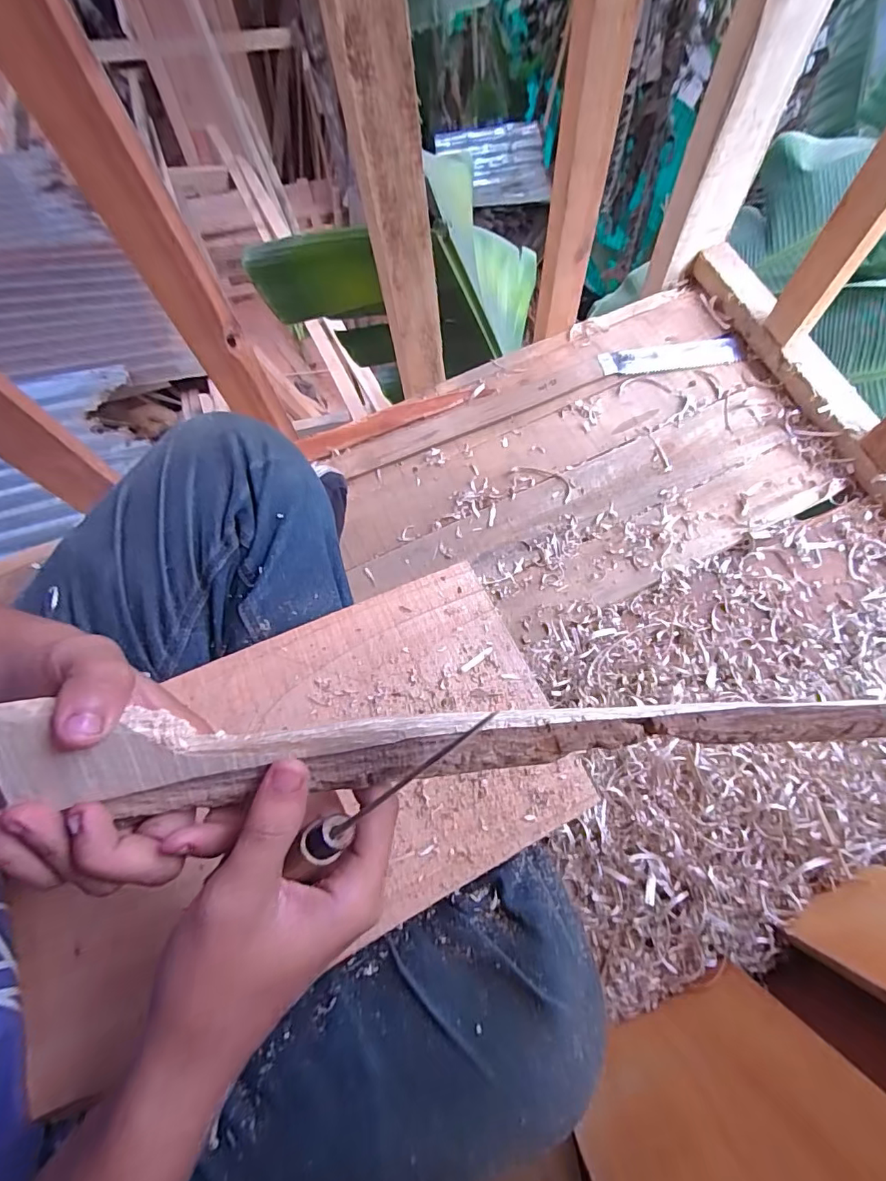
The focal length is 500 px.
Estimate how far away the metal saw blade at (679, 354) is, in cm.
68.2
